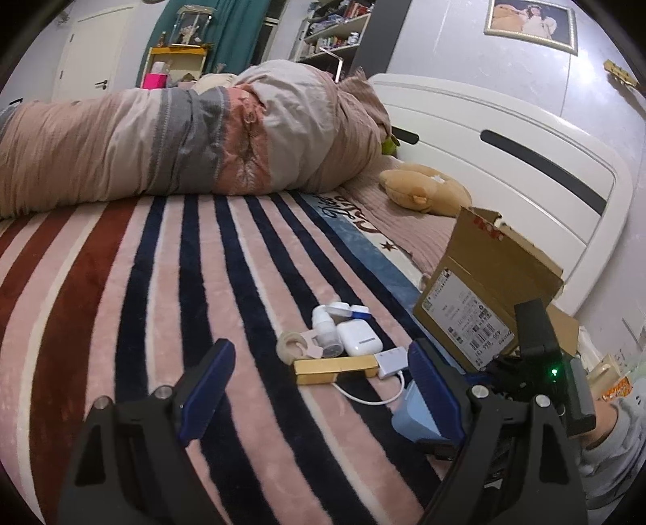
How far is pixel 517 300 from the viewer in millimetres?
204

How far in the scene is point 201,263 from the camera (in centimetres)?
30.8

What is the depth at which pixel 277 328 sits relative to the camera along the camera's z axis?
25.7cm

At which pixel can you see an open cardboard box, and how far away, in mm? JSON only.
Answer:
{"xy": [485, 291], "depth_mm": 240}

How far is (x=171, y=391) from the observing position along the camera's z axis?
6.5 centimetres

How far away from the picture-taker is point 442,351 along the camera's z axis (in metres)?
0.299

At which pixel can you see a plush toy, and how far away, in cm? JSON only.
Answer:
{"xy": [424, 190], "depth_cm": 50.9}

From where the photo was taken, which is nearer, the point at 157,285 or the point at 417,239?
the point at 157,285

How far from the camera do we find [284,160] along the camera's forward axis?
0.499 m

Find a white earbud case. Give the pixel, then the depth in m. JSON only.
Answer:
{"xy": [358, 338], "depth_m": 0.261}

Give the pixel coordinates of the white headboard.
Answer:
(525,154)

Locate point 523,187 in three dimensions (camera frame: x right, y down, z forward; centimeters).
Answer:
(64.6, -27.4, 56.3)

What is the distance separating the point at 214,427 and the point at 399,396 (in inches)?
6.99

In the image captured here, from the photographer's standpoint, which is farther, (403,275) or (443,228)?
(443,228)

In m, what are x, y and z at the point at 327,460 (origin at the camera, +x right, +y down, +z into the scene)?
(0.004, 0.147, 0.155)

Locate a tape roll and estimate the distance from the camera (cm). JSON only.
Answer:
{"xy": [291, 346], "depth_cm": 23.5}

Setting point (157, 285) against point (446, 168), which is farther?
point (446, 168)

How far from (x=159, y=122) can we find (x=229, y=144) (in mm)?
159

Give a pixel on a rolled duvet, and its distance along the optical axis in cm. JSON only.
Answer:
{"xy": [182, 141], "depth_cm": 36.5}

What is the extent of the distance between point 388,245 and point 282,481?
46.5 centimetres

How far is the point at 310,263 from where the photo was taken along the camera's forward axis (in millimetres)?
381

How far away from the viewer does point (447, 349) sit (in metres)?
0.297

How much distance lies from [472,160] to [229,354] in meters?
0.958
